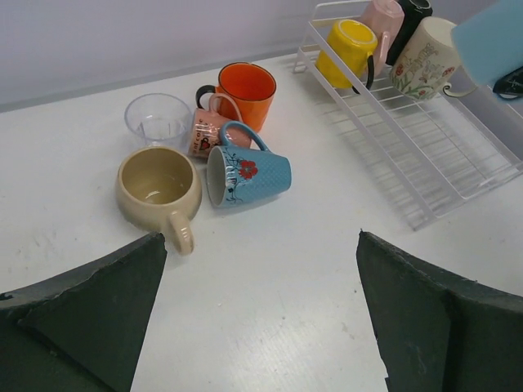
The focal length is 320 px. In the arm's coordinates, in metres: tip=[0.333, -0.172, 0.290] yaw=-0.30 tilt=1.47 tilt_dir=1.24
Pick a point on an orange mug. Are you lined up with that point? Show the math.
Orange mug: at (246, 82)
Spot straight below the gripper: (212, 340)
Gap right in the picture ≈ 0.013 m
Gap up in the picture ≈ 0.381 m
Picture right, in the arm's axes = (cos(yaw), sin(yaw)) = (cos(-0.30), sin(-0.30)) = (0.955, -0.296)
Picture up, in the arm's axes = (-sin(yaw), cos(yaw)) = (0.296, 0.955)
Move = gap right × picture right + gap up × picture up = 0.013 × (0.955, -0.296) + 0.381 × (0.296, 0.955) = (0.125, 0.360) m
Target = tip + move = (0.333, -0.172) + (0.125, 0.360) = (0.458, 0.188) m
Distance to move = √(0.125² + 0.360²) = 0.381 m
Lined up (within 0.02 m)? 0.381 ≥ 0.02, so no
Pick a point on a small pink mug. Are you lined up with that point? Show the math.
Small pink mug: at (207, 122)
Spot straight below the gripper: (212, 340)
Gap right in the picture ≈ -0.038 m
Gap up in the picture ≈ 0.268 m
Picture right, in the arm's axes = (cos(yaw), sin(yaw)) = (cos(-0.30), sin(-0.30)) = (0.955, -0.296)
Picture up, in the arm's axes = (-sin(yaw), cos(yaw)) = (0.296, 0.955)
Move = gap right × picture right + gap up × picture up = -0.038 × (0.955, -0.296) + 0.268 × (0.296, 0.955) = (0.043, 0.267) m
Target = tip + move = (0.333, -0.172) + (0.043, 0.267) = (0.376, 0.095) m
Distance to move = √(0.043² + 0.267²) = 0.270 m
Lined up (within 0.02 m)? 0.270 ≥ 0.02, so no
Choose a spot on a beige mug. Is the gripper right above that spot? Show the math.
Beige mug: at (158, 183)
Spot straight below the gripper: (212, 340)
Gap right in the picture ≈ -0.091 m
Gap up in the picture ≈ 0.182 m
Picture right, in the arm's axes = (cos(yaw), sin(yaw)) = (cos(-0.30), sin(-0.30)) = (0.955, -0.296)
Picture up, in the arm's axes = (-sin(yaw), cos(yaw)) = (0.296, 0.955)
Move = gap right × picture right + gap up × picture up = -0.091 × (0.955, -0.296) + 0.182 × (0.296, 0.955) = (-0.033, 0.201) m
Target = tip + move = (0.333, -0.172) + (-0.033, 0.201) = (0.300, 0.029) m
Distance to move = √((-0.033)² + 0.201²) = 0.204 m
Lined up (within 0.02 m)? 0.204 ≥ 0.02, so no
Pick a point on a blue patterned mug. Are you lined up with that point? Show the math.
Blue patterned mug: at (243, 175)
Spot straight below the gripper: (212, 340)
Gap right in the picture ≈ 0.016 m
Gap up in the picture ≈ 0.182 m
Picture right, in the arm's axes = (cos(yaw), sin(yaw)) = (cos(-0.30), sin(-0.30)) = (0.955, -0.296)
Picture up, in the arm's axes = (-sin(yaw), cos(yaw)) = (0.296, 0.955)
Move = gap right × picture right + gap up × picture up = 0.016 × (0.955, -0.296) + 0.182 × (0.296, 0.955) = (0.069, 0.169) m
Target = tip + move = (0.333, -0.172) + (0.069, 0.169) = (0.402, -0.003) m
Distance to move = √(0.069² + 0.169²) = 0.183 m
Lined up (within 0.02 m)? 0.183 ≥ 0.02, so no
